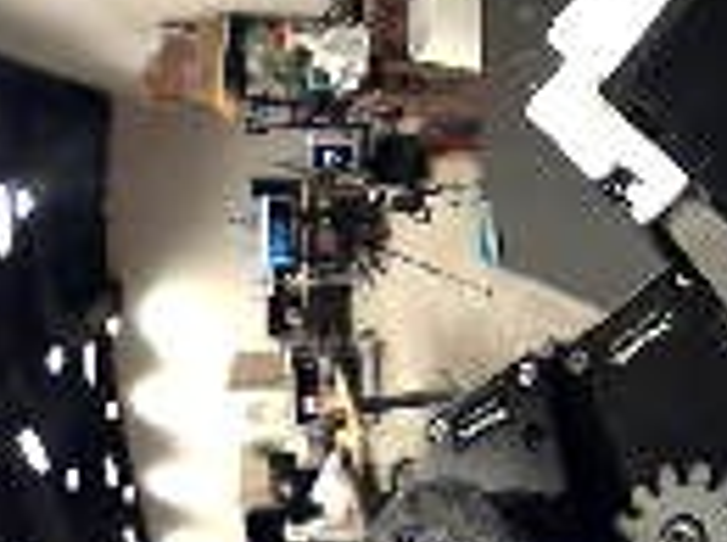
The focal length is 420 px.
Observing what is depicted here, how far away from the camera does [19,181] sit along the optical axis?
3736 mm

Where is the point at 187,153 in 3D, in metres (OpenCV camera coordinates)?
(-2.477, -1.502, 5.519)

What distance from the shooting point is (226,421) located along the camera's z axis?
5919mm

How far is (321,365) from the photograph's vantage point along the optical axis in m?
4.610

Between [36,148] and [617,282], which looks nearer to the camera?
[617,282]

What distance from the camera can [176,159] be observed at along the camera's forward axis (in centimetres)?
552.3

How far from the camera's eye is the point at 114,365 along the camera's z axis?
5774 mm

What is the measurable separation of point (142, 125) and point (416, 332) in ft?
15.696

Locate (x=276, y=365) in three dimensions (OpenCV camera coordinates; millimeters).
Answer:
(-1111, 1259, 5643)

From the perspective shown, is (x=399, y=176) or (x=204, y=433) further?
(x=204, y=433)

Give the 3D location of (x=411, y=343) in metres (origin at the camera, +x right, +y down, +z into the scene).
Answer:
(0.378, 0.602, 3.547)

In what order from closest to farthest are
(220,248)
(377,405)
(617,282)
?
(617,282)
(377,405)
(220,248)

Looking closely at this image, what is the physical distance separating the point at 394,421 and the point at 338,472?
88.85 inches

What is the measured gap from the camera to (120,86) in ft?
15.368

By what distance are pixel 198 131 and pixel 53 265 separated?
8.491ft

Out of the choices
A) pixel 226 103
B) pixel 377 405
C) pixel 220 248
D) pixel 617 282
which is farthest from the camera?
pixel 220 248

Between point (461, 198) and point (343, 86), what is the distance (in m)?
1.350

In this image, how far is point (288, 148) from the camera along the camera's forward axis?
5.597m

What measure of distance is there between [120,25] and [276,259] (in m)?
2.809

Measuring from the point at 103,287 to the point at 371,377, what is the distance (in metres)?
3.902

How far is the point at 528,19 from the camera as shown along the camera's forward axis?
0.503 metres

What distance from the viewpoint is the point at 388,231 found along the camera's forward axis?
4.113m

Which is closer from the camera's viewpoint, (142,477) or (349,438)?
(349,438)
